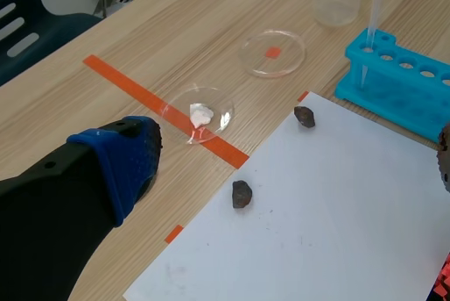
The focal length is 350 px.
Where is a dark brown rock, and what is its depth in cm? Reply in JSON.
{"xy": [242, 189], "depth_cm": 33.6}
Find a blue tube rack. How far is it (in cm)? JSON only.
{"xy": [407, 100], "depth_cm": 38.6}
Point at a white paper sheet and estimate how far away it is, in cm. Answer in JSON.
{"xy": [337, 248], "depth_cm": 31.1}
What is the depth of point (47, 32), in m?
1.11
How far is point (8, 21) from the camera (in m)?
1.02
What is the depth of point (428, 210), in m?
0.32
